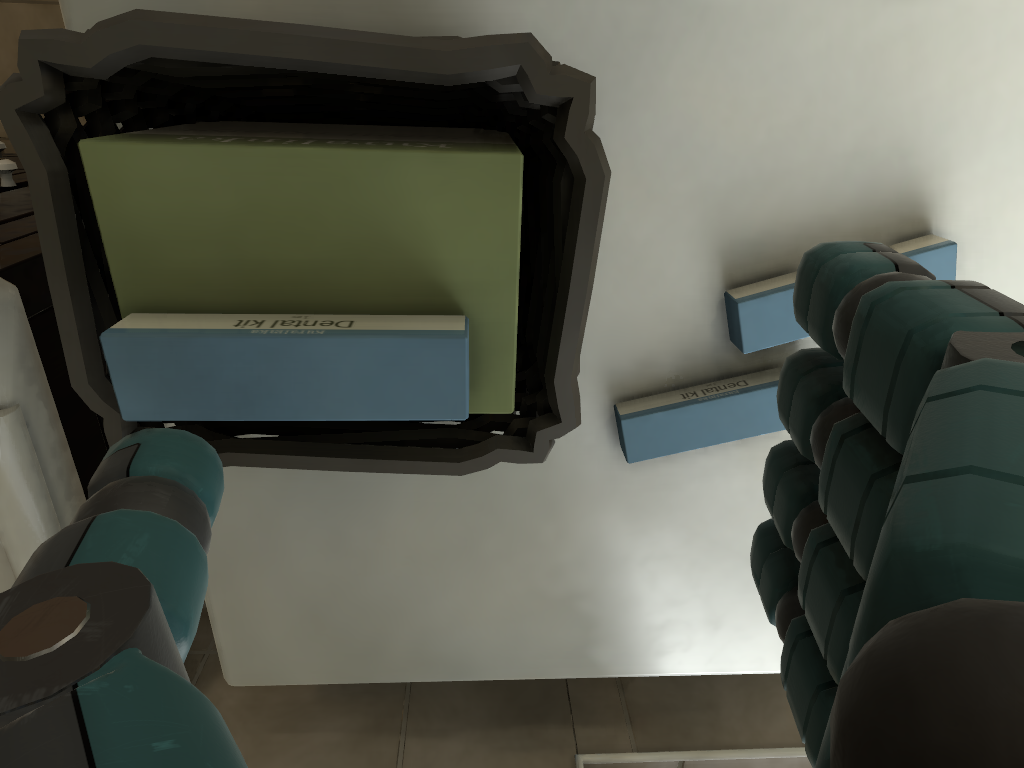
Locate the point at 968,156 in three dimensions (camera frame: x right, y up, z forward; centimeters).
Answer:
(22.5, 11.2, 30.8)

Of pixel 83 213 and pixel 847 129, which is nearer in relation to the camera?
pixel 83 213

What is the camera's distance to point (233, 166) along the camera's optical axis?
185 mm

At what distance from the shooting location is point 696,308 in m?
0.335

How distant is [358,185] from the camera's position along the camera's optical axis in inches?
7.46

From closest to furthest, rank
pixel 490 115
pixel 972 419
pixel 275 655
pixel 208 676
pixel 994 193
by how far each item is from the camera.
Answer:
pixel 972 419 → pixel 490 115 → pixel 994 193 → pixel 275 655 → pixel 208 676

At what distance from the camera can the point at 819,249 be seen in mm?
150

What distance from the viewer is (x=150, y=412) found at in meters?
0.197

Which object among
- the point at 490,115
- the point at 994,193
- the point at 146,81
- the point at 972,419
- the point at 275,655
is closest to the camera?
the point at 972,419

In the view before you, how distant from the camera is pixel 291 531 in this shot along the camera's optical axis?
385mm

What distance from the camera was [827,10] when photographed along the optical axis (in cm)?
27.7

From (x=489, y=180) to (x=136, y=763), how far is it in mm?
162

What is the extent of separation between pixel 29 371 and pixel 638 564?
40.0cm

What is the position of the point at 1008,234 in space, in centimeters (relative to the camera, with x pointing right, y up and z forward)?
(25.9, 7.8, 32.6)

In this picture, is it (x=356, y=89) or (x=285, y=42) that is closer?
(x=285, y=42)

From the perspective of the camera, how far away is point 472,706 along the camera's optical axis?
0.570 metres

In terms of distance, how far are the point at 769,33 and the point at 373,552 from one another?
1.156 ft

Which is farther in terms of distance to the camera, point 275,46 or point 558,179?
point 558,179

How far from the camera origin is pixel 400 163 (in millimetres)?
187

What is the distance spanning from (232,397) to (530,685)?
1.630 ft

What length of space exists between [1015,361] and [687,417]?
258 millimetres

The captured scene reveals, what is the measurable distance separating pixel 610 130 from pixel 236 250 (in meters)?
0.182

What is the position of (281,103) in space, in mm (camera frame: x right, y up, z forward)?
(-89, 108, 240)
